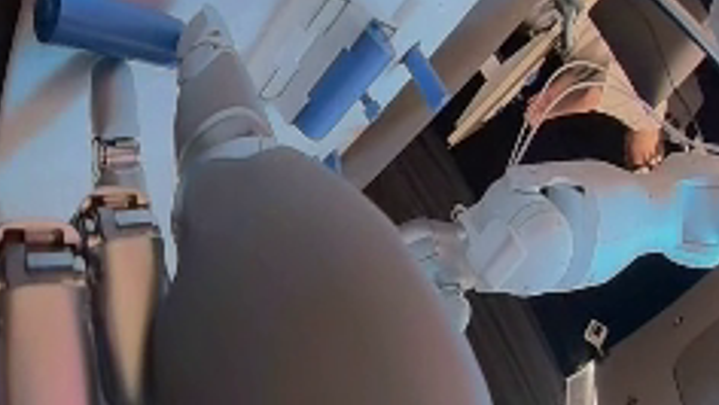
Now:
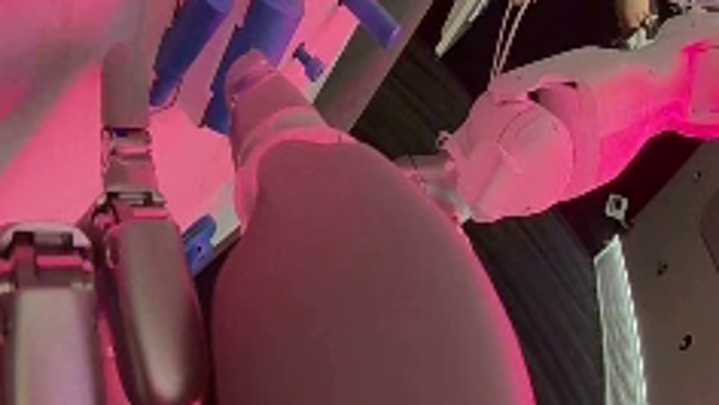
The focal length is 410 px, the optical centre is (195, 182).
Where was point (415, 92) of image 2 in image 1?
[421, 177]
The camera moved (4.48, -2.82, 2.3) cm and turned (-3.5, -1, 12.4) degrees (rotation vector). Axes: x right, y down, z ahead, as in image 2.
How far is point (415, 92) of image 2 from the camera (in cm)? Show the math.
In image 1: (421, 177)
Lens distortion: too large to triangulate
Depth by eye ≈ 189.2 cm
